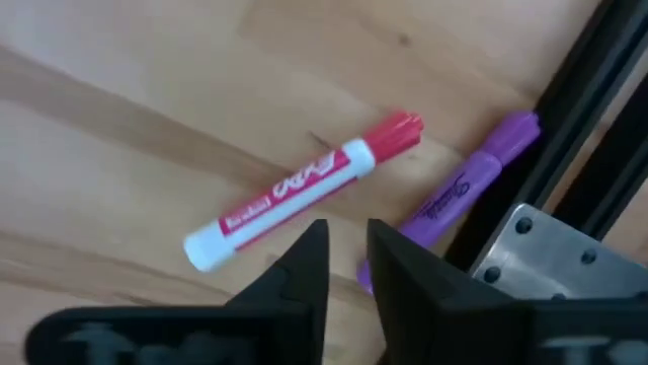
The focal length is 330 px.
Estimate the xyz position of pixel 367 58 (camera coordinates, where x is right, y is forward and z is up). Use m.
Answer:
(0.019, 0.143, 0.053)

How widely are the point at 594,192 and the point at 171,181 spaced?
0.675 feet

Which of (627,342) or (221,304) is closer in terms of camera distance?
(627,342)

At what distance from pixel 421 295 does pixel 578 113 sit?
142 millimetres

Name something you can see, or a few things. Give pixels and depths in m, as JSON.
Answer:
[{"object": "purple marker", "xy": [471, 188], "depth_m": 0.153}, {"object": "black frame rail", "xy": [586, 112], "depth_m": 0.152}, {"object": "red-capped white marker", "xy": [303, 193], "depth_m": 0.141}]

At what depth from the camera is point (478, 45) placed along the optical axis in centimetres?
15.0

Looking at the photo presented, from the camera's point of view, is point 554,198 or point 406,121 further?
point 554,198

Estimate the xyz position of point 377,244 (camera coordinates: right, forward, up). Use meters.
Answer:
(0.015, 0.092, -0.018)

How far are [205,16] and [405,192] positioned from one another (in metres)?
0.118

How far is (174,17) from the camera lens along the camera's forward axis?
0.413ft

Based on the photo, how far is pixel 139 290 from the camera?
0.157 meters

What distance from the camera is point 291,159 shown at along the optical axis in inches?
5.94

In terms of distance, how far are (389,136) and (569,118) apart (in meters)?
0.086

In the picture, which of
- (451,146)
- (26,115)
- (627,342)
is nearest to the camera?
(627,342)

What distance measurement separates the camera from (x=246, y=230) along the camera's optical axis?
14.1cm

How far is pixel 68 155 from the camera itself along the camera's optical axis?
5.26 inches

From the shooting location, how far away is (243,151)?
0.146m

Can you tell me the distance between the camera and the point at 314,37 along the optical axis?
5.39 inches
